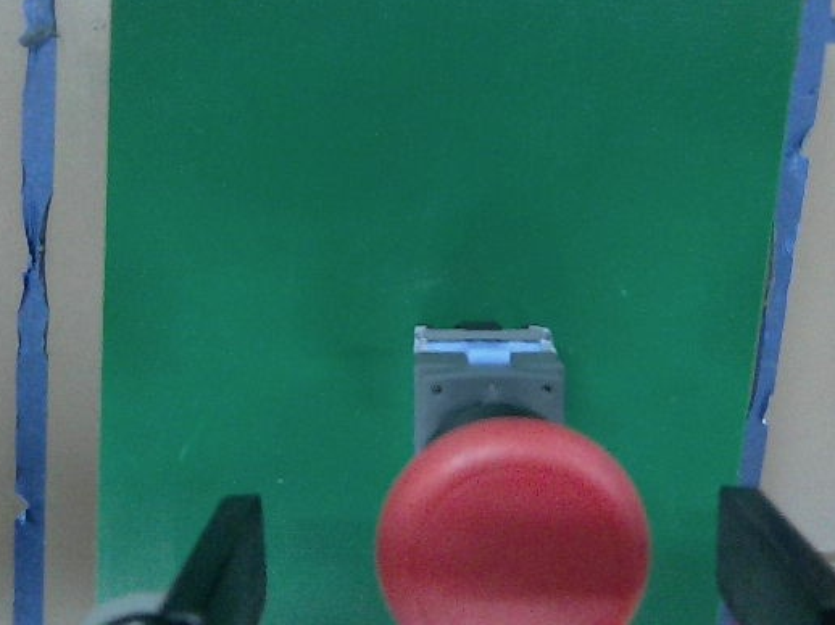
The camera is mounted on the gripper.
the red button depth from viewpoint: 12.8 cm
